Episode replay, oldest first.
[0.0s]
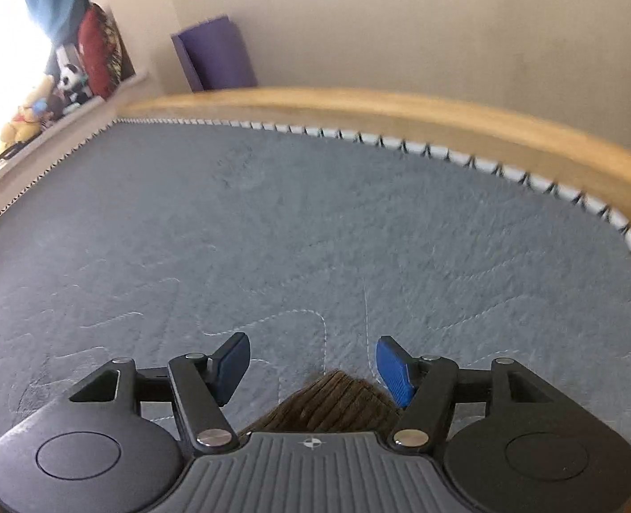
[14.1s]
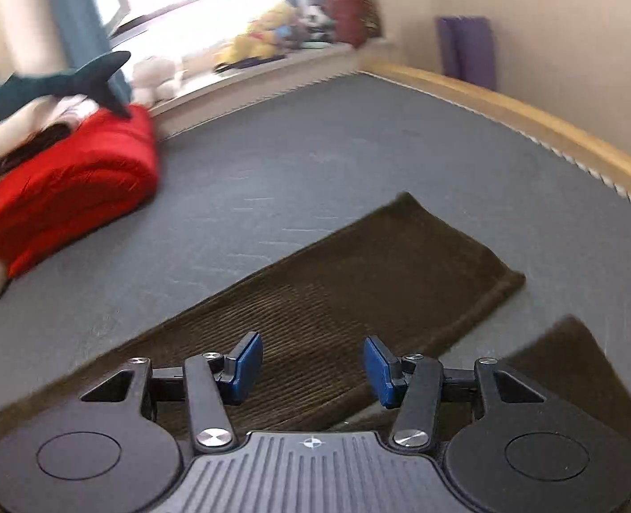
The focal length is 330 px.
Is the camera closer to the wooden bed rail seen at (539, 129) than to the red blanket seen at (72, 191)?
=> yes
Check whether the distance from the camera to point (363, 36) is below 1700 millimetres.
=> yes
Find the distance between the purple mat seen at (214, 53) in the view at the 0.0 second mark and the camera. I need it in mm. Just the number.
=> 810
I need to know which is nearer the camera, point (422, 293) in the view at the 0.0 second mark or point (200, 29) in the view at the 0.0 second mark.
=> point (422, 293) in the view at the 0.0 second mark
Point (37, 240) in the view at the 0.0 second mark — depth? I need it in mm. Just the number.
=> 530
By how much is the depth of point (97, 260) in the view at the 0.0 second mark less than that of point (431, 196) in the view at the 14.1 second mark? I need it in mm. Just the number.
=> 73
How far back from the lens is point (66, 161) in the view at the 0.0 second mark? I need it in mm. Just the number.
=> 881
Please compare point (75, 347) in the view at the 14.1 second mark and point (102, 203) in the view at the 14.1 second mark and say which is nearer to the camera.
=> point (75, 347) in the view at the 14.1 second mark
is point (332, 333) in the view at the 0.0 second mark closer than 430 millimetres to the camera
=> yes
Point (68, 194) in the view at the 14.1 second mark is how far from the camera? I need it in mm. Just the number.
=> 626
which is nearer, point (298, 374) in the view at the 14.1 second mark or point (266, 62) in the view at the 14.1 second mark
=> point (298, 374) in the view at the 14.1 second mark
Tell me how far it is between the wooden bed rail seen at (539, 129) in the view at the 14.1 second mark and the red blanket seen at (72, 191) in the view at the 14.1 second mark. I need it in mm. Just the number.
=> 1035
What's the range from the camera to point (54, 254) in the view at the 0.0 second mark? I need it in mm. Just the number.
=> 445
